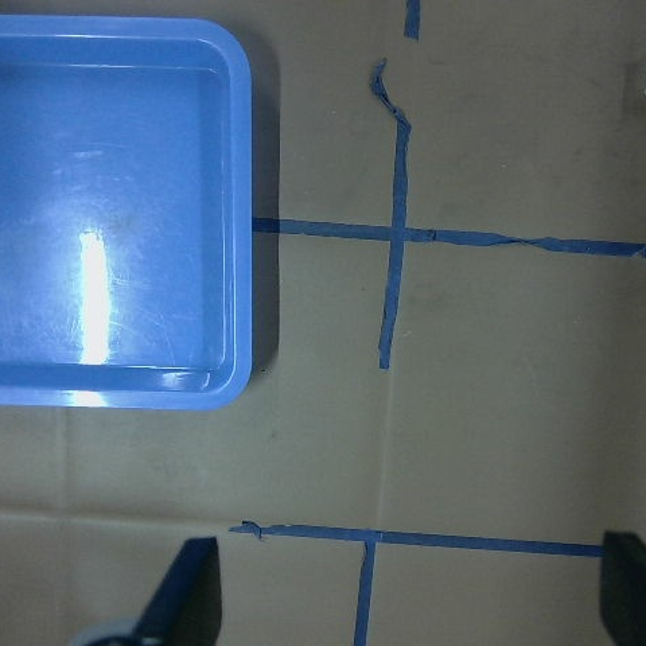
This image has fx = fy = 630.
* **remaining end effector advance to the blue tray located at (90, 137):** 306mm
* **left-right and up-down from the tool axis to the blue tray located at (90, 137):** left: 206mm / up: 158mm
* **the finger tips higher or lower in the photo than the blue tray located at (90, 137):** lower
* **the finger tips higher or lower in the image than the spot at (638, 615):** higher
